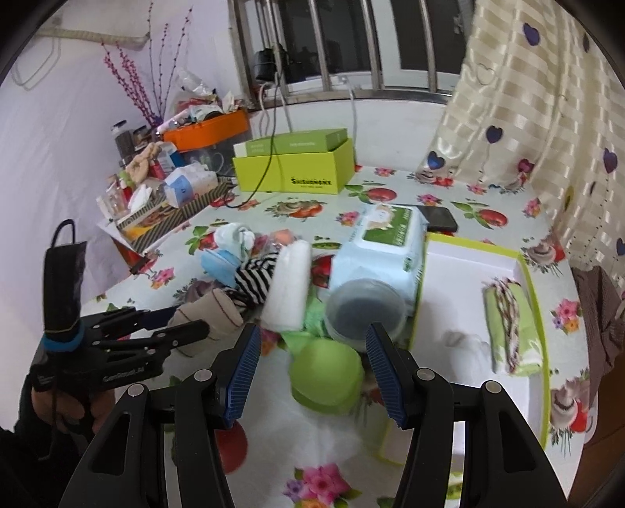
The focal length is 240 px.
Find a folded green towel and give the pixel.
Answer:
(529, 326)

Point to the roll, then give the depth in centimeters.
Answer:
(213, 309), 21.1 centimeters

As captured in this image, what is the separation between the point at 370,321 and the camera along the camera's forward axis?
0.20 metres

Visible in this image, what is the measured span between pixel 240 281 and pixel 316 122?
527 mm

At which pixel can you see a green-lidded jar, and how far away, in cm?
[326,375], 15.4 cm

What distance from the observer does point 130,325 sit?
18.8 cm

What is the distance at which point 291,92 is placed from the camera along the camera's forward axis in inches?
22.76

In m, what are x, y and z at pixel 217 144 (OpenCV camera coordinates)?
(-0.289, -0.371, 0.631)

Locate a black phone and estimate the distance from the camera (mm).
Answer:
(441, 217), 372 mm

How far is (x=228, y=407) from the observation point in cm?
6.5

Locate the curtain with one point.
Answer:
[527, 98]

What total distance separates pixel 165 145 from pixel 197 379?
84.9 centimetres

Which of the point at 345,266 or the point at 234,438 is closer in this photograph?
the point at 234,438

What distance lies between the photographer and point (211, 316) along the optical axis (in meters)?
0.21

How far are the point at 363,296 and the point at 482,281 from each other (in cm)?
18.7

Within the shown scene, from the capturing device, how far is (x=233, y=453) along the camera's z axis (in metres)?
0.16

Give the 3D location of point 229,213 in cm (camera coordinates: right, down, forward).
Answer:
(-18.0, -11.4, 50.1)

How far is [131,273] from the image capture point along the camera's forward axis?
0.39 metres

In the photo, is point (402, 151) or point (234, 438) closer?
point (234, 438)

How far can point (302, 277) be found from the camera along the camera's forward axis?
0.831 ft

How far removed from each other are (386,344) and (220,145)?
752 millimetres

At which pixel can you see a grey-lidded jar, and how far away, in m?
(363, 309), 0.206 m

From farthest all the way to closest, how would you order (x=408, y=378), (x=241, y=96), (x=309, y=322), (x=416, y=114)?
(x=241, y=96) → (x=416, y=114) → (x=309, y=322) → (x=408, y=378)
